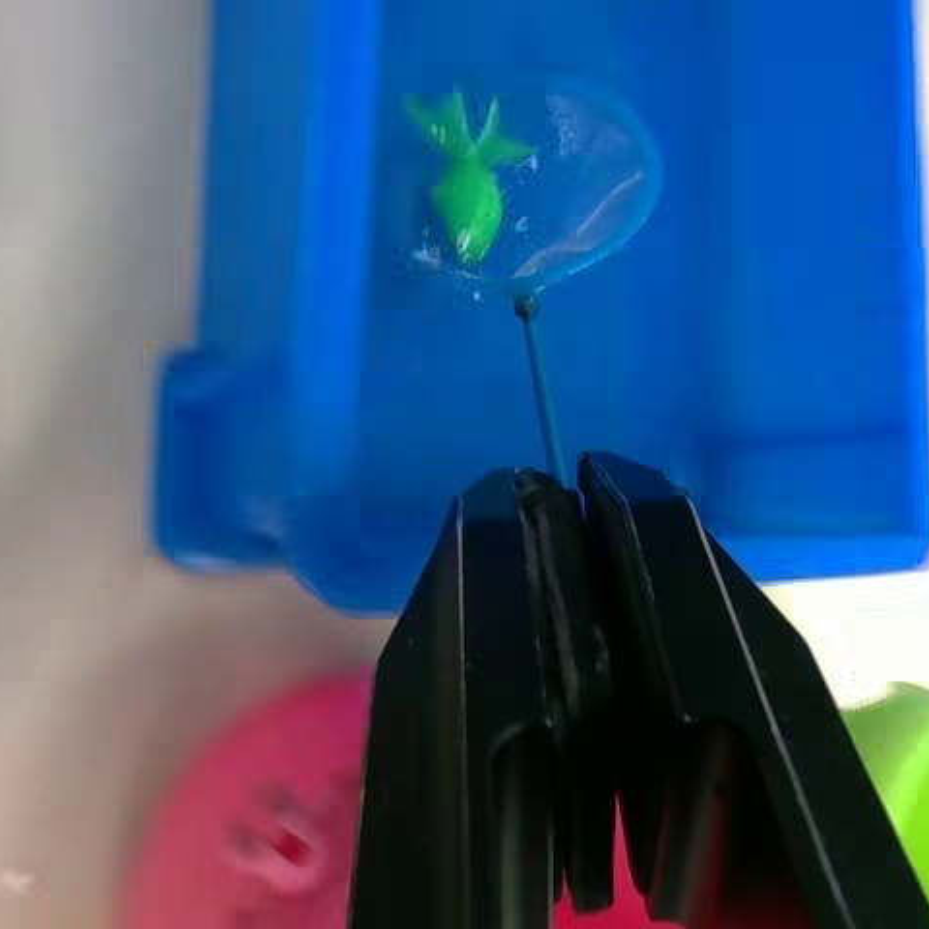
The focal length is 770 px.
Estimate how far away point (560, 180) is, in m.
0.195
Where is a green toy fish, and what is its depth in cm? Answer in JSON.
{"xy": [469, 194], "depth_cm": 18.4}
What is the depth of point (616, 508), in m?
0.072
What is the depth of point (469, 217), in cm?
18.4
